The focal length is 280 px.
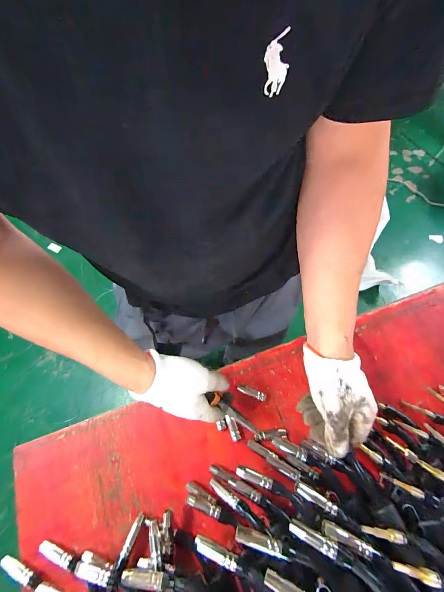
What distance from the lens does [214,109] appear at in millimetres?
310

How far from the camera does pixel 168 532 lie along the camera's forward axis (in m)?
0.408

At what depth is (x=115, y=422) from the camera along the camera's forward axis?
502mm

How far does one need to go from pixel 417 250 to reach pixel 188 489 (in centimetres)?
180.1

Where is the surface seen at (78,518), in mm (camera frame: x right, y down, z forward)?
(-228, 354, 442)

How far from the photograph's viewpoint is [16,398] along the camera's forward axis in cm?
128.7

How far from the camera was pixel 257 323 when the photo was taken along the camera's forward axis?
20.61 inches

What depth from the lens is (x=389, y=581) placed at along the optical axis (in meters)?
0.290

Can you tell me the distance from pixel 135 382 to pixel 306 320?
0.757 feet

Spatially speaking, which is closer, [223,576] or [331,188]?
[331,188]

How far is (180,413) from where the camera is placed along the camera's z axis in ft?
1.235

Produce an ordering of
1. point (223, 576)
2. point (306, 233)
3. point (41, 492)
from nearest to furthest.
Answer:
1. point (306, 233)
2. point (223, 576)
3. point (41, 492)

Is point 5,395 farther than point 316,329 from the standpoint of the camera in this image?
Yes

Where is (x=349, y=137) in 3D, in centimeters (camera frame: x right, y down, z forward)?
(13.1, -16.3, 28.6)

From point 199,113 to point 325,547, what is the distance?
507 mm

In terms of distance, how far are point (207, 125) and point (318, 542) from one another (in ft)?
1.613

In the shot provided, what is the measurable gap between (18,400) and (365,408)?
1492 mm

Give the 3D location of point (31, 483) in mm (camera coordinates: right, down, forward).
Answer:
(-318, 314, 465)

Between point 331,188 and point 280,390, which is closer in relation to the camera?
point 331,188

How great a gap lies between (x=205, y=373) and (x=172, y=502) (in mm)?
238

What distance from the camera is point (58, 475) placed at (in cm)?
47.0

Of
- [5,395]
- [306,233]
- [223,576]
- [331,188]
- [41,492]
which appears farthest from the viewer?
[5,395]

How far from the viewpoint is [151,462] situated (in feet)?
1.551
